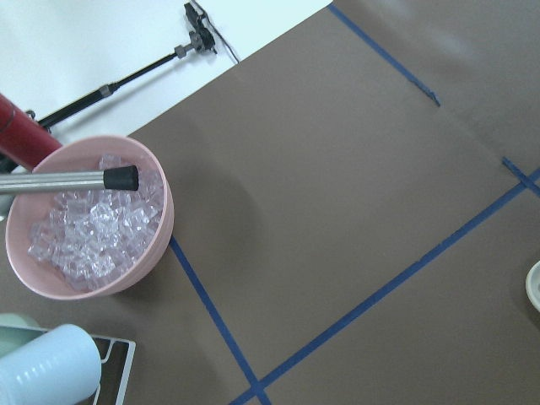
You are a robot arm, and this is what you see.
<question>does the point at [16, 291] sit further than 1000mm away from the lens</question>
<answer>no</answer>
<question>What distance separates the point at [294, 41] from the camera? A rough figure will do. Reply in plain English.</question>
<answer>Maybe 617mm.</answer>
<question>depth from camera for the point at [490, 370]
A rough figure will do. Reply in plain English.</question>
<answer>It's about 410mm away.</answer>
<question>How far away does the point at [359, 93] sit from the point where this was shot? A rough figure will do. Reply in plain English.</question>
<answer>564mm.</answer>
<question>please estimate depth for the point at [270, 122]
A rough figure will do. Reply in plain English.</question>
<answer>Somewhere near 569mm.</answer>
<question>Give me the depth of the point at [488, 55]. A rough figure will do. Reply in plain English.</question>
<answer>The depth is 553mm.</answer>
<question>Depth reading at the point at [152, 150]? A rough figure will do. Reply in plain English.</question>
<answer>584mm or so.</answer>
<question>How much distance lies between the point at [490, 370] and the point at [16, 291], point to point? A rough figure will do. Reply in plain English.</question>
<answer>Just about 590mm.</answer>
